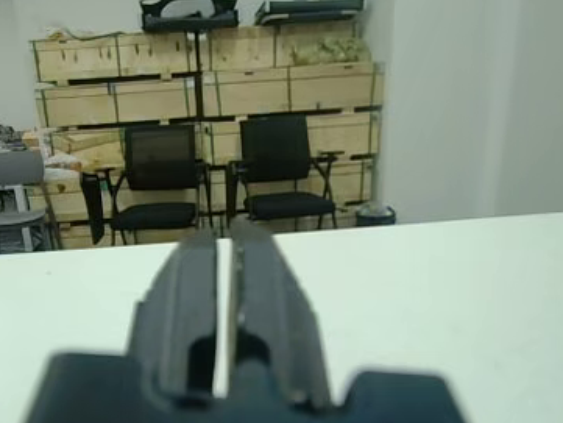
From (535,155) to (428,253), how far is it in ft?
8.111

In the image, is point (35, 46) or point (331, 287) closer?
point (331, 287)

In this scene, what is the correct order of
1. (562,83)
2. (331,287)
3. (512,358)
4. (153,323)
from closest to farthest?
(153,323)
(512,358)
(331,287)
(562,83)

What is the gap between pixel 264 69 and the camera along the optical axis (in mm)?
3056

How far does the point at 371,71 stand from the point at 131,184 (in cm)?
157.2

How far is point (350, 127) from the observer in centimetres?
302.5

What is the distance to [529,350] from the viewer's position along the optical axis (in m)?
0.365

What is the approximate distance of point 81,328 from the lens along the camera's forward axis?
402 millimetres

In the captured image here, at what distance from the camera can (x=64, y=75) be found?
9.761 feet

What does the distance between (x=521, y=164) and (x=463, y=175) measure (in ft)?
0.945

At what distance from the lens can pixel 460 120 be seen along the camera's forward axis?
2.872m

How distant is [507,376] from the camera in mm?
327

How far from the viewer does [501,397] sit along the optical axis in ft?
0.999

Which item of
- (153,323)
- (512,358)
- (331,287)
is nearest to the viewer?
(153,323)

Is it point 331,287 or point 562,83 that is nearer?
point 331,287

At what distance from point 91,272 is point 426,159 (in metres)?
2.613

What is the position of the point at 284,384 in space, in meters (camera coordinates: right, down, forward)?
(0.001, 0.026, 0.067)

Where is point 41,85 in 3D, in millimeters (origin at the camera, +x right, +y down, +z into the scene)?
(-1563, -829, 2964)

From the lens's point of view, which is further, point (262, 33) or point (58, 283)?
point (262, 33)

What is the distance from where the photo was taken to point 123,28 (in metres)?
3.090

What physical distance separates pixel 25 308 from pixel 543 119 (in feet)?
9.287

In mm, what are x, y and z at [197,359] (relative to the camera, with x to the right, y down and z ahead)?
(-14, 25, 74)

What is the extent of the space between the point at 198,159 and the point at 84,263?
7.682 feet
